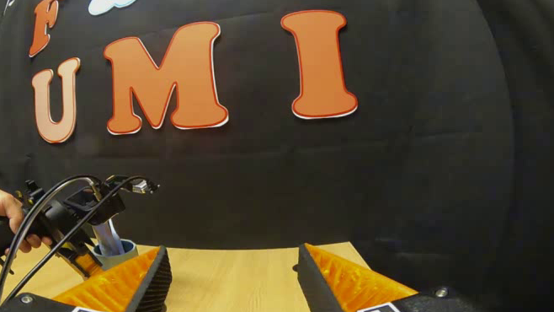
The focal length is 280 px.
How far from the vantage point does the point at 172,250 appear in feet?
2.240

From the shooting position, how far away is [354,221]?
0.651 m

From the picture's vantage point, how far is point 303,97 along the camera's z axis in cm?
59.9

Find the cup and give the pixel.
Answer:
(114, 252)

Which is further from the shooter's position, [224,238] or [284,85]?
[224,238]

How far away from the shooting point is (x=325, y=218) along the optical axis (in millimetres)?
656

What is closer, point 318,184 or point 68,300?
point 68,300

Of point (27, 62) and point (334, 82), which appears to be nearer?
point (334, 82)

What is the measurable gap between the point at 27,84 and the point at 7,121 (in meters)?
0.216

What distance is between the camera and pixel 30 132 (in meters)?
0.688

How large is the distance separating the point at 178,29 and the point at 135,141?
0.365 meters

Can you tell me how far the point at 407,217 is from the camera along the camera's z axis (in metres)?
0.628

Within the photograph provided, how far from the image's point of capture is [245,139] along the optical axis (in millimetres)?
628

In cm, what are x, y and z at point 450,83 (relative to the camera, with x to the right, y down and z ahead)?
(44.7, -18.6, 55.8)

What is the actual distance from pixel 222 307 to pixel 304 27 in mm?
694

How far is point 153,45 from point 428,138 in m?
0.757

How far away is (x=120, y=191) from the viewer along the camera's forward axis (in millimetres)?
681

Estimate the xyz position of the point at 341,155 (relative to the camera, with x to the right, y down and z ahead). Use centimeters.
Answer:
(15.1, 0.1, 61.9)
